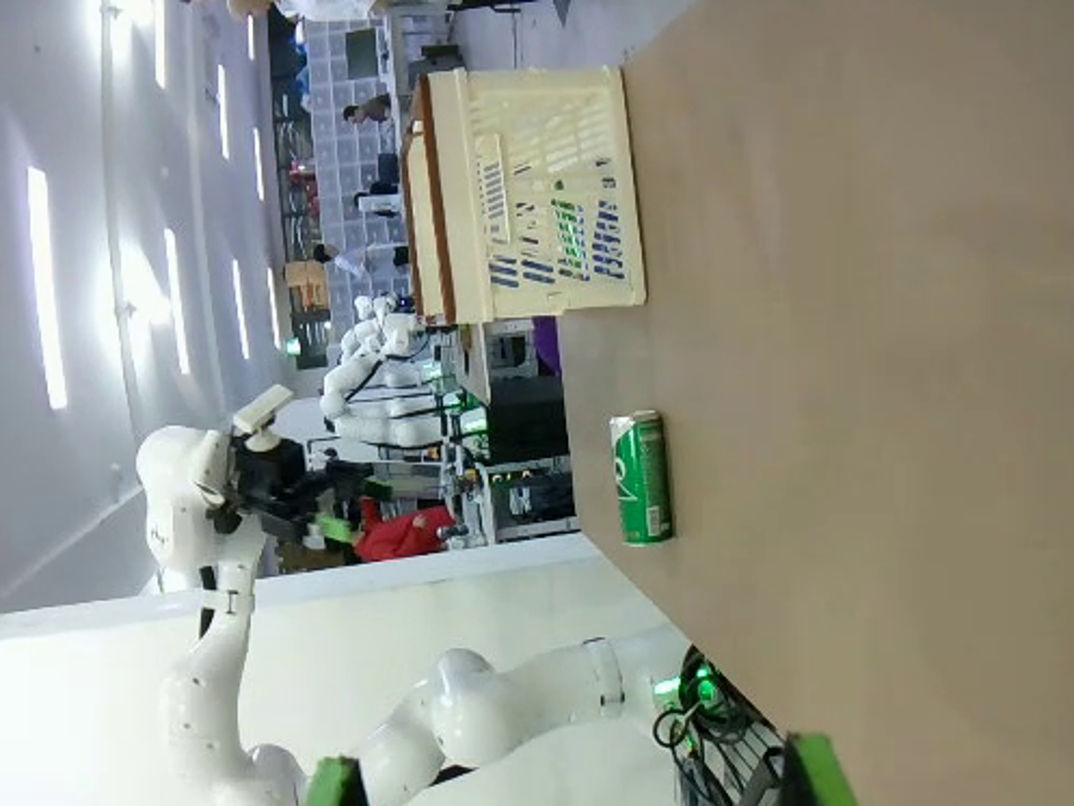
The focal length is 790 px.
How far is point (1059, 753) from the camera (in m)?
0.28
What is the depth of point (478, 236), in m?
0.69
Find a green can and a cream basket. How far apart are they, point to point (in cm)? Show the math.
Green can: pixel (638, 478), depth ≈ 75.2 cm
Cream basket: pixel (537, 191), depth ≈ 69.1 cm
Difference across the image ≈ 28.4 cm
Depth difference = 75.2 - 69.1 = 6.1 cm
Total distance = √(difference across the image² + depth difference²) = √(28.4² + 6.1²) = 29.0 cm
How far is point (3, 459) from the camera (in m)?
2.18
